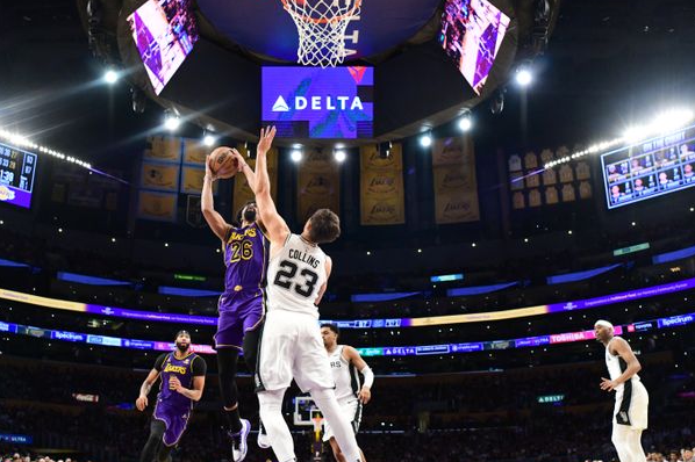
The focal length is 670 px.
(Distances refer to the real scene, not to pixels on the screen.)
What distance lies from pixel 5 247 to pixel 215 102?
20.0m

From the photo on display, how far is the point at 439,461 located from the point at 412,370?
258 inches

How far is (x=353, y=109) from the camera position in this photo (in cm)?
2042

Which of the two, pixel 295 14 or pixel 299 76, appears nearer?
pixel 295 14

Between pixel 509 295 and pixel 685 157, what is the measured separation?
1229cm

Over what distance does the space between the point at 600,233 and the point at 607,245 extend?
1.55m

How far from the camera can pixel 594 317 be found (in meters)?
37.6

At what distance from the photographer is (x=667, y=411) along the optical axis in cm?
3366

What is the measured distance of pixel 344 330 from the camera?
1597 inches

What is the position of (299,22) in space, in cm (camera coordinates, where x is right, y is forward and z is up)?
(-93, 1270, 400)

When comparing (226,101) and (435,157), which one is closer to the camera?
(226,101)

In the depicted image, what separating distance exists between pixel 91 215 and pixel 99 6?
24406 millimetres

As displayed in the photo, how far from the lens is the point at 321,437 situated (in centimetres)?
1656

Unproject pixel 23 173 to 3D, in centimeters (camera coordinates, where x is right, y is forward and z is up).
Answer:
(-1590, 3193, 283)

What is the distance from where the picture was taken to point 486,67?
17960 millimetres

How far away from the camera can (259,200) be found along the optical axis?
5520mm

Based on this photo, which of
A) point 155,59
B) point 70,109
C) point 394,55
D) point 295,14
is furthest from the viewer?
point 70,109

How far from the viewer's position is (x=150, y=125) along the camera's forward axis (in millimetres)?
35596

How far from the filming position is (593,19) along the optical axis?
27388mm

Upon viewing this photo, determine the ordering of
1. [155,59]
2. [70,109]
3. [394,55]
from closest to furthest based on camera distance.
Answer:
[155,59], [394,55], [70,109]

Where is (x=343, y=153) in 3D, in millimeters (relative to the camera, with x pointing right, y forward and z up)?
(-209, 32308, 3750)

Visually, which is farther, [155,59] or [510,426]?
[510,426]

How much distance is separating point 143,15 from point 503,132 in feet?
86.0
